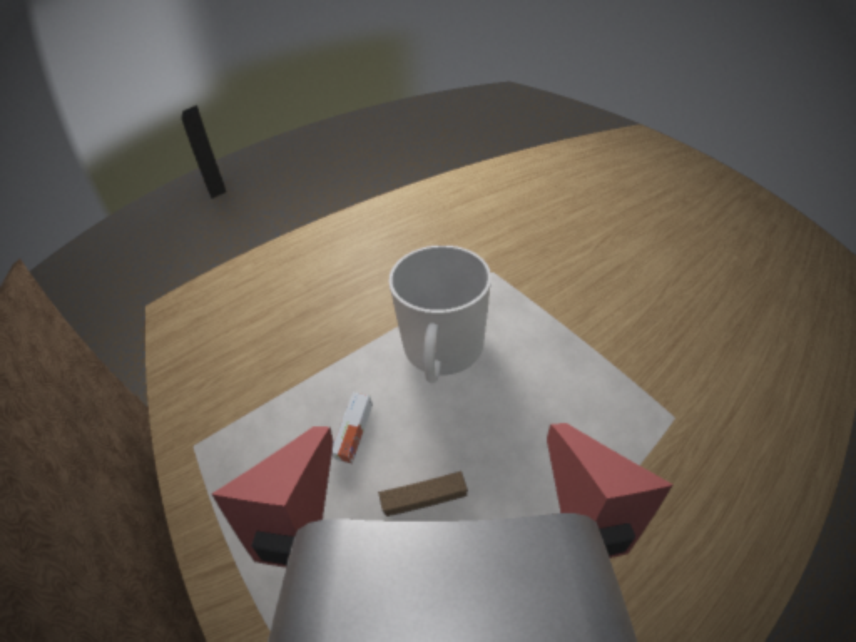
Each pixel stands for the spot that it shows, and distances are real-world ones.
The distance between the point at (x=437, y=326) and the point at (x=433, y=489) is 5.5 in.
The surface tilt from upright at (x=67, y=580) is 0 deg.
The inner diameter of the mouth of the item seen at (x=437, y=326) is 3.6 in.
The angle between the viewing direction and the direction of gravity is 42 deg.
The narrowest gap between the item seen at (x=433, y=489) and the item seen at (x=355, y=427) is 1.7 in.
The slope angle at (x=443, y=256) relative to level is 88 deg.
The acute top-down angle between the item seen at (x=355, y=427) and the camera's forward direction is 17 deg.
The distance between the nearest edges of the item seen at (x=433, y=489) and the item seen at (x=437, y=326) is 3.4 in.
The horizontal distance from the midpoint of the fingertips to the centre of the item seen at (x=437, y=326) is 8.2 in.
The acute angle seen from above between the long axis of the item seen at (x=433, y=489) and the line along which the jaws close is 14 deg.
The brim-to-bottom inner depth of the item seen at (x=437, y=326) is 3.8 in.
